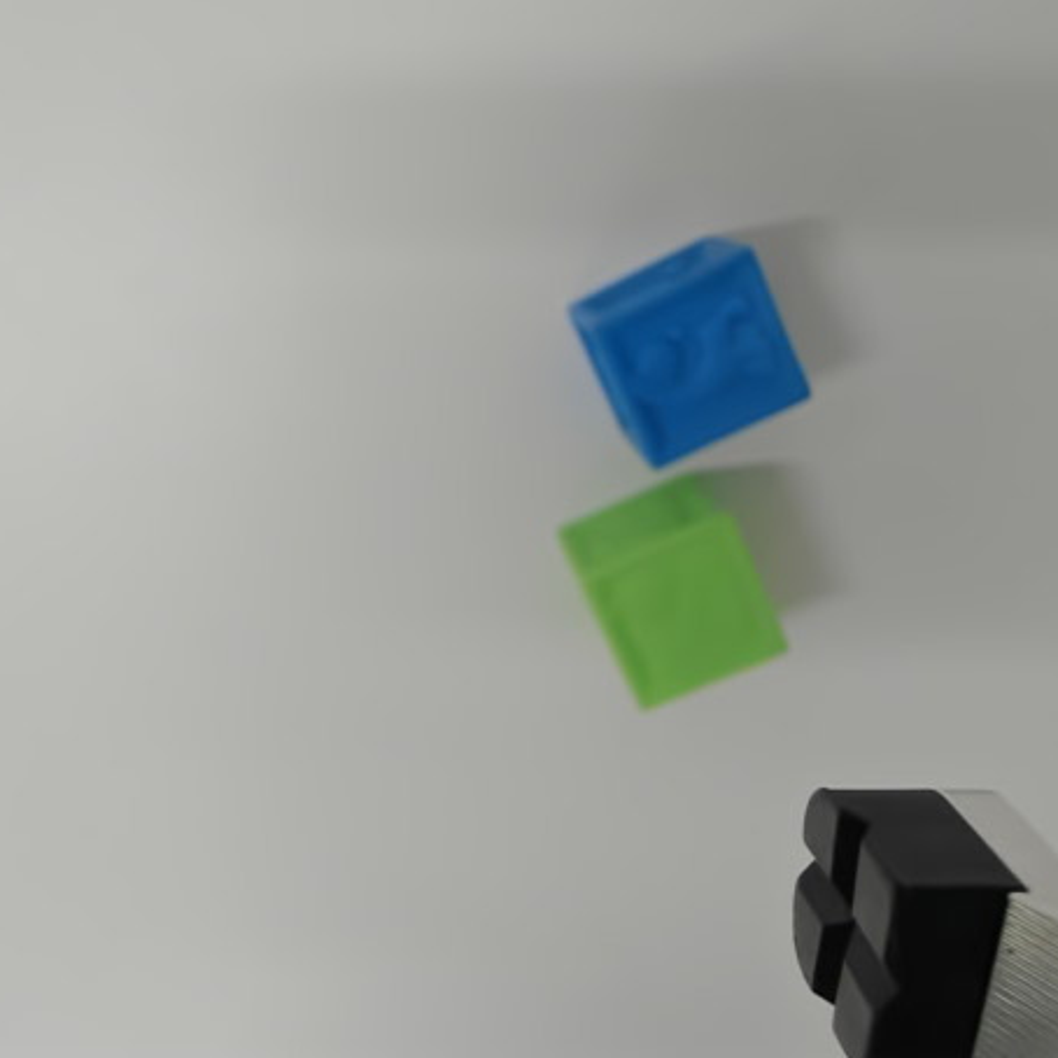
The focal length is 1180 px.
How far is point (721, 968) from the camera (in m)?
0.487
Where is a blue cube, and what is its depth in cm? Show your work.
Pixel: (683, 336)
Edges: (607, 388), (773, 310)
Size in the image = √((773 - 607)² + (388 - 310)²) = 183 px
True size ≈ 5.6 cm
Distance from the camera = focal length · true size / size in the image = 1180 · 5.6 / 183 = 36.1 cm
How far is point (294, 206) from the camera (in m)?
0.418
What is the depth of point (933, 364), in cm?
42.3
